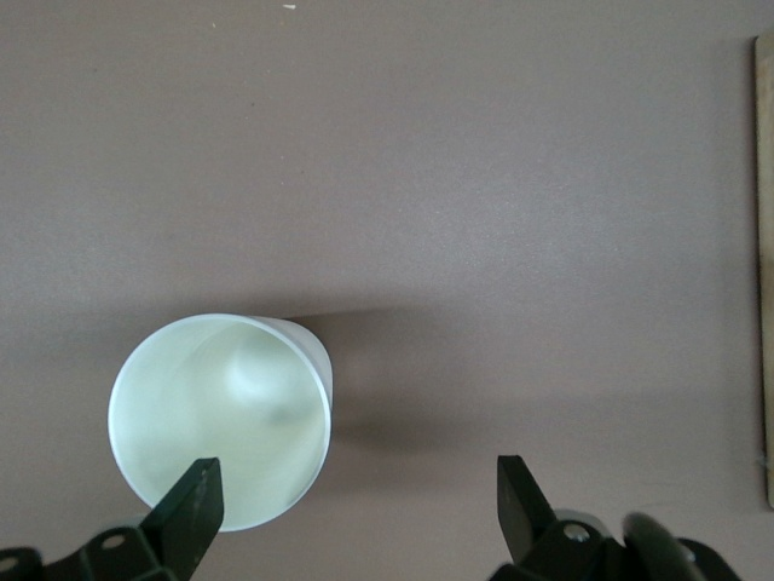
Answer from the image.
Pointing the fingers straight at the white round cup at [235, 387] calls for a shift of 67 mm to the left and 3 mm up.
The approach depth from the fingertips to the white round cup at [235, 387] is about 74 mm.
